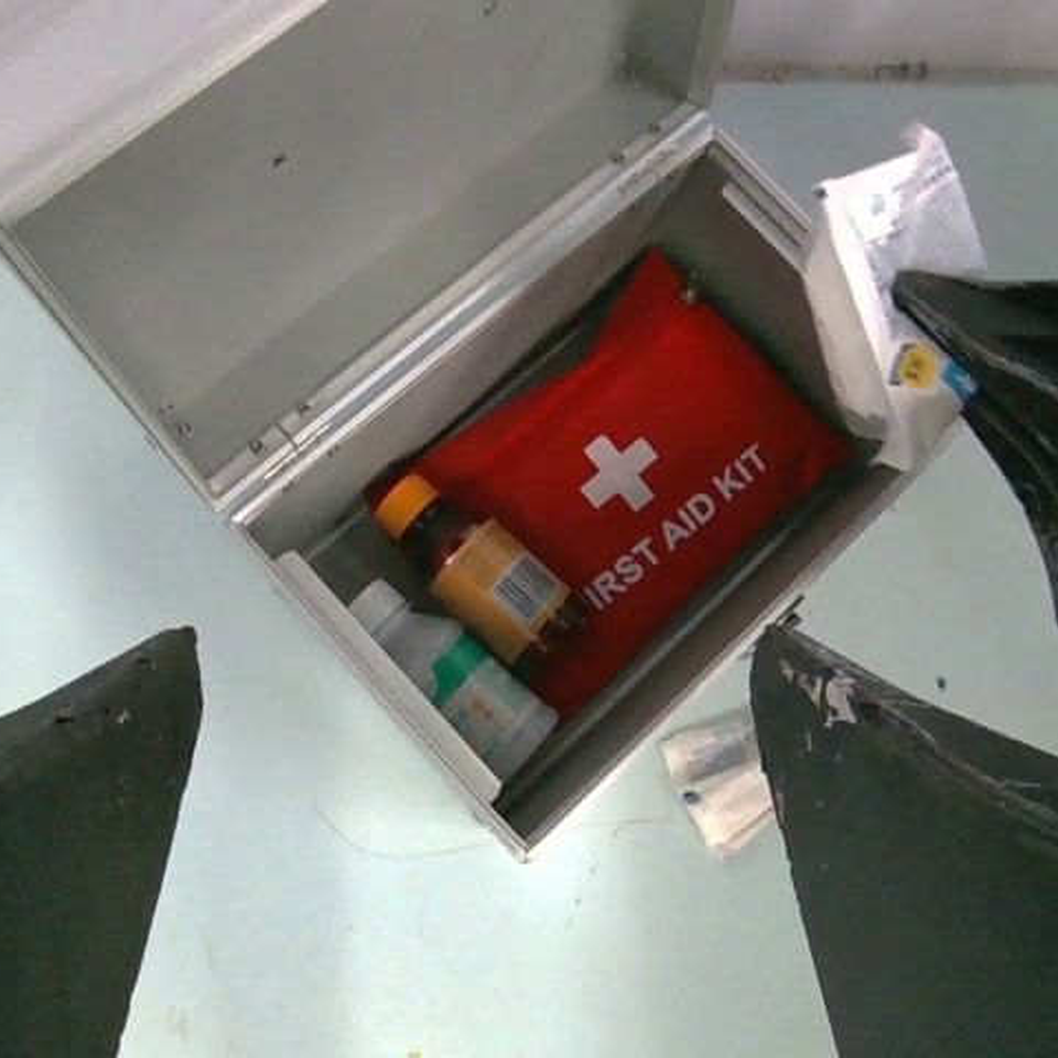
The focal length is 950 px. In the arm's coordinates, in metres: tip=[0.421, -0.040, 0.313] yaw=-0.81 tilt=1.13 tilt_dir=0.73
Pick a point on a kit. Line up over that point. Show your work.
Kit: pixel (395, 230)
Going straight down, the gripper lands at: (444, 724)
Offset right in the picture ≈ -0.019 m
Offset up in the picture ≈ 0.181 m
Picture right, in the arm's axes = (cos(yaw), sin(yaw)) = (cos(-0.81), sin(-0.81)) = (0.689, -0.724)
Picture up, in the arm's axes = (-sin(yaw), cos(yaw)) = (0.724, 0.689)
Move = offset right * picture right + offset up * picture up = -0.019 * (0.689, -0.724) + 0.181 * (0.724, 0.689) = (0.118, 0.138) m
New position = tip + move = (0.421, -0.040) + (0.118, 0.138) = (0.539, 0.098) m
Distance to move = sqrt(0.118^2 + 0.138^2) = 0.182 m
Lined up already (within 0.02 m)? 0.182 >= 0.02, so no
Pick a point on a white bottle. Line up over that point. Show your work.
White bottle: pixel (479, 695)
Going straight down, the gripper lands at: (444, 724)
Offset right in the picture ≈ 0.016 m
Offset up in the picture ≈ 0.015 m
Picture right, in the arm's axes = (cos(yaw), sin(yaw)) = (cos(-0.81), sin(-0.81)) = (0.689, -0.724)
Picture up, in the arm's axes = (-sin(yaw), cos(yaw)) = (0.724, 0.689)
Move = offset right * picture right + offset up * picture up = 0.016 * (0.689, -0.724) + 0.015 * (0.724, 0.689) = (0.022, -0.001) m
New position = tip + move = (0.421, -0.040) + (0.022, -0.001) = (0.443, -0.041) m
Distance to move = sqrt(0.022^2 + (-0.001)^2) = 0.022 m
Lined up already (within 0.02 m)? 0.022 >= 0.02, so no
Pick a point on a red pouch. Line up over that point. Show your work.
Red pouch: pixel (649, 457)
Going straight down, the gripper lands at: (444, 724)
Offset right in the picture ≈ 0.093 m
Offset up in the picture ≈ 0.121 m
Picture right, in the arm's axes = (cos(yaw), sin(yaw)) = (cos(-0.81), sin(-0.81)) = (0.689, -0.724)
Picture up, in the arm's axes = (-sin(yaw), cos(yaw)) = (0.724, 0.689)
Move = offset right * picture right + offset up * picture up = 0.093 * (0.689, -0.724) + 0.121 * (0.724, 0.689) = (0.152, 0.016) m
New position = tip + move = (0.421, -0.040) + (0.152, 0.016) = (0.573, -0.024) m
Distance to move = sqrt(0.152^2 + 0.016^2) = 0.153 m
Lined up already (within 0.02 m)? 0.153 >= 0.02, so no
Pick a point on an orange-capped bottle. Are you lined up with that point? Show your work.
Orange-capped bottle: pixel (499, 589)
Going straight down, the gripper lands at: (444, 724)
Offset right in the picture ≈ 0.024 m
Offset up in the picture ≈ 0.059 m
Picture right, in the arm's axes = (cos(yaw), sin(yaw)) = (cos(-0.81), sin(-0.81)) = (0.689, -0.724)
Picture up, in the arm's axes = (-sin(yaw), cos(yaw)) = (0.724, 0.689)
Move = offset right * picture right + offset up * picture up = 0.024 * (0.689, -0.724) + 0.059 * (0.724, 0.689) = (0.059, 0.023) m
New position = tip + move = (0.421, -0.040) + (0.059, 0.023) = (0.480, -0.017) m
Distance to move = sqrt(0.059^2 + 0.023^2) = 0.063 m
Lined up (within 0.02 m)? 0.063 >= 0.02, so no
